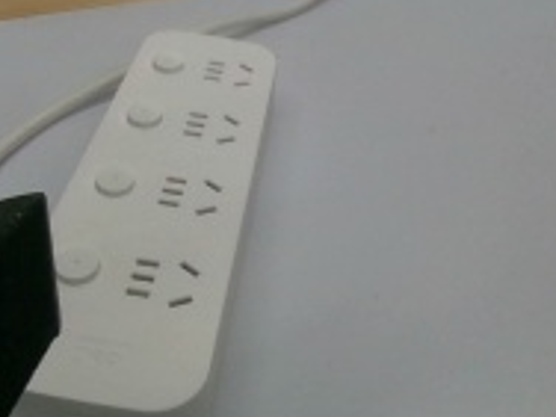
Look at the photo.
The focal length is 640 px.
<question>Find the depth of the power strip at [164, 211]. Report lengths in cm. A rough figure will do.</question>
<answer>Roughly 24 centimeters.</answer>
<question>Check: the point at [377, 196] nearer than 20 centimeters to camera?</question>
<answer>No</answer>
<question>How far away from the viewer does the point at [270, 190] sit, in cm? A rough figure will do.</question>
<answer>I'd estimate 30 centimeters.</answer>
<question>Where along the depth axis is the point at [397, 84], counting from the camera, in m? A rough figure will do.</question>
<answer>Somewhere near 0.37 meters.</answer>
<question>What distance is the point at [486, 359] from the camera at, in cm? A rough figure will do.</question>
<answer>25 centimeters, roughly.</answer>
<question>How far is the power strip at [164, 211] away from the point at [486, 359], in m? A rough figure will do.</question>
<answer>I'd say 0.13 meters.</answer>
